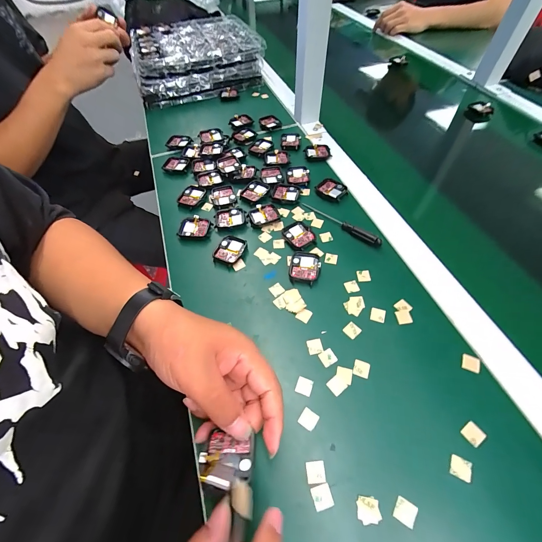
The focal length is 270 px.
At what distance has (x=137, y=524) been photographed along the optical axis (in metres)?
0.34

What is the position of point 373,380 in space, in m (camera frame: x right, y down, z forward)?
(0.104, 0.111, 0.278)

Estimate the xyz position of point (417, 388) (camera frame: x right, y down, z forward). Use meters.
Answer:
(0.146, 0.117, 0.272)

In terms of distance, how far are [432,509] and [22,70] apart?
941mm

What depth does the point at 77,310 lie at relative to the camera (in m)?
0.28

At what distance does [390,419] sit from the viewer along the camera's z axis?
0.848 feet

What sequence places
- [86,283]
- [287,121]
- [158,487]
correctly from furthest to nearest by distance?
[287,121]
[158,487]
[86,283]

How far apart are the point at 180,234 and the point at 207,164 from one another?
0.16m

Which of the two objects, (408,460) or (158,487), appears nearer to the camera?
(408,460)

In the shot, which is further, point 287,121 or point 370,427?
point 287,121

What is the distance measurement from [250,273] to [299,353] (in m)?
0.12

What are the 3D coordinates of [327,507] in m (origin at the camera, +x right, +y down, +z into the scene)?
(0.046, 0.194, 0.225)

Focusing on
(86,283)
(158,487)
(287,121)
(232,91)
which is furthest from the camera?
(232,91)

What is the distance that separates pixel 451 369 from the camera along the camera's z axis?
28.1 cm

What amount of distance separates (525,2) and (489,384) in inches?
28.71

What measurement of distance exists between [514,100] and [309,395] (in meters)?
0.75

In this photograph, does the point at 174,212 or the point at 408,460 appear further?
the point at 174,212

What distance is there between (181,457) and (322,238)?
0.38m

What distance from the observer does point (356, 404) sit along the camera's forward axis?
267 millimetres

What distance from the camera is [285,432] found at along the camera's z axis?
258 millimetres

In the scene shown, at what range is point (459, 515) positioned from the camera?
0.22 meters

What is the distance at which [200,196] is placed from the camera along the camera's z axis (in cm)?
44.2

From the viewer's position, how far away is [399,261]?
36.0 centimetres
